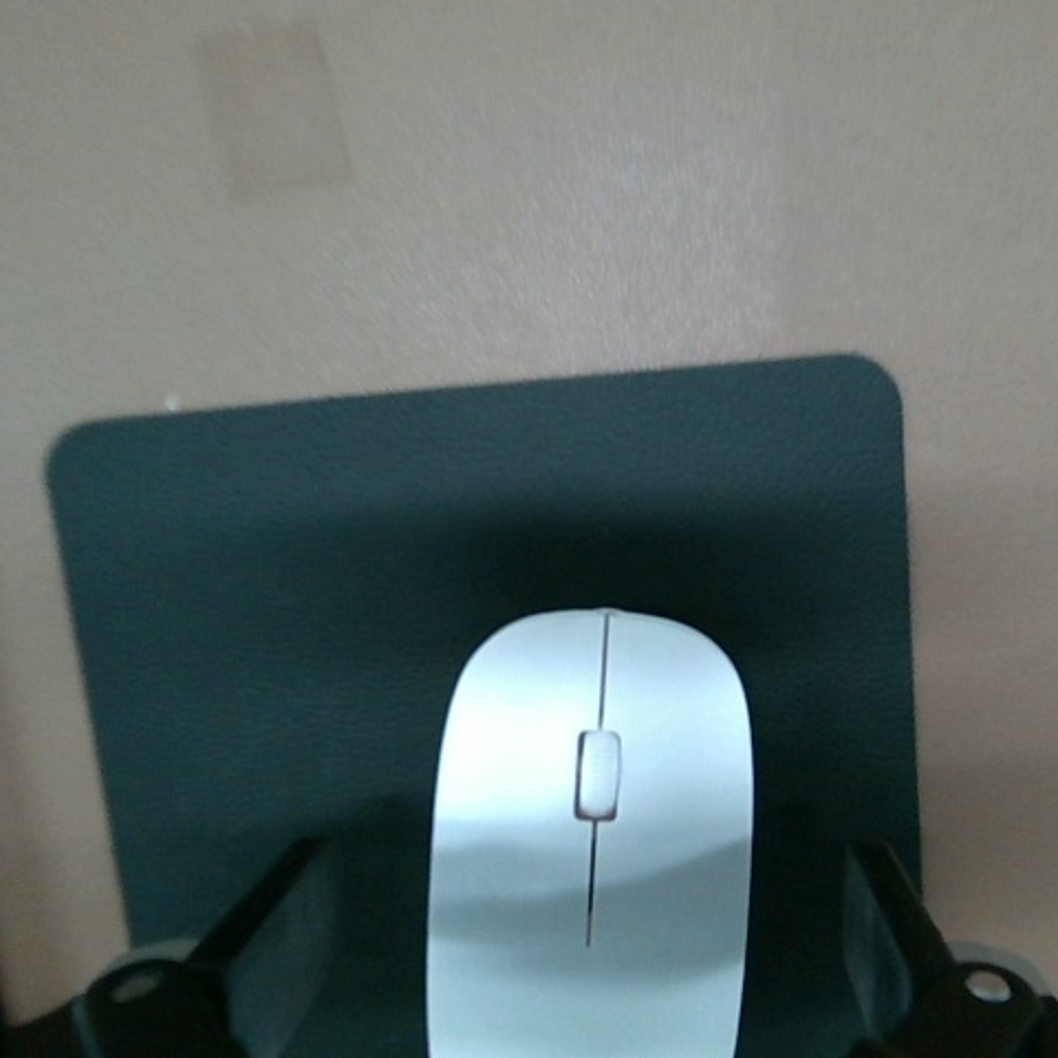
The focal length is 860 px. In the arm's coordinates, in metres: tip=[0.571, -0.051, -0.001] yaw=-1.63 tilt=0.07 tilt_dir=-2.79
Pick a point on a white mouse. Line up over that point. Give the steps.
White mouse: at (591, 862)
Going straight down, the gripper lands at: (594, 861)
Offset right in the picture ~ 0.000 m
Offset up in the picture ~ 0.009 m
Picture right, in the arm's axes = (cos(yaw), sin(yaw)) = (cos(-1.63), sin(-1.63)) = (-0.059, -0.998)
Picture up, in the arm's axes = (-sin(yaw), cos(yaw)) = (0.998, -0.059)
Move = offset right * picture right + offset up * picture up = 0.000 * (-0.059, -0.998) + 0.009 * (0.998, -0.059) = (0.009, -0.001) m
New position = tip + move = (0.571, -0.051) + (0.009, -0.001) = (0.580, -0.052) m
Distance to move = sqrt(0.009**2 + (-0.001)**2) = 0.009 m
Already lined up (within 0.02 m)? 0.009 < 0.02, so yes
